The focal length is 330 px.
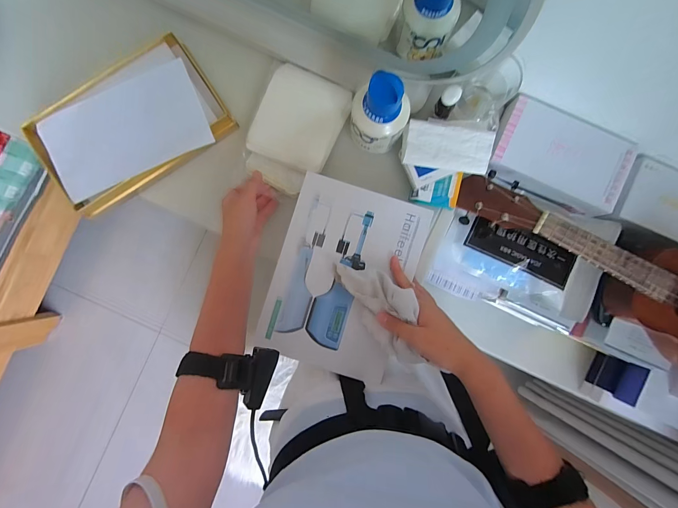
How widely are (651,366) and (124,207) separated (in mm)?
1772

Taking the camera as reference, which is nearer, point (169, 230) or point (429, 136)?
point (429, 136)

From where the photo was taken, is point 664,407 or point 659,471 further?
point 659,471

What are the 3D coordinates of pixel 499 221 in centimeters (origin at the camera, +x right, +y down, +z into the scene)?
(24.8, -5.0, 50.3)

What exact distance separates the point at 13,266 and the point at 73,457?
1.219m

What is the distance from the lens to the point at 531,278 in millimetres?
539

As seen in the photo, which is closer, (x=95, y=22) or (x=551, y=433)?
(x=95, y=22)

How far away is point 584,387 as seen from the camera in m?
0.699

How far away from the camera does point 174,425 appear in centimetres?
32.1

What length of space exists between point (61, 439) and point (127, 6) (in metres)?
1.987

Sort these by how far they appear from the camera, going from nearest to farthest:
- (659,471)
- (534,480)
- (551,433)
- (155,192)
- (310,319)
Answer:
(534,480) → (310,319) → (659,471) → (551,433) → (155,192)

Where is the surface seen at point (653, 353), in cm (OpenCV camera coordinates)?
(54.8, 17.3, 57.0)

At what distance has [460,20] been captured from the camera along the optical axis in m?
0.459

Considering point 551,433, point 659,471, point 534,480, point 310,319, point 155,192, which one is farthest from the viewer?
point 155,192

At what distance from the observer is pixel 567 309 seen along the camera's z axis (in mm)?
539

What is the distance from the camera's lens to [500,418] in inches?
13.09

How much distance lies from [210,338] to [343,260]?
196 mm

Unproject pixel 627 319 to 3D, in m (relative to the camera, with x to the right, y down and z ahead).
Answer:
(0.514, 0.117, 0.584)

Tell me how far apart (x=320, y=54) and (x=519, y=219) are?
396 mm

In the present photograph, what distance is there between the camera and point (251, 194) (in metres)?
0.437

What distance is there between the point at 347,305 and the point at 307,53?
392 mm

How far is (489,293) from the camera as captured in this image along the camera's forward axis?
592 mm

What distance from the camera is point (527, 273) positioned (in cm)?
53.2
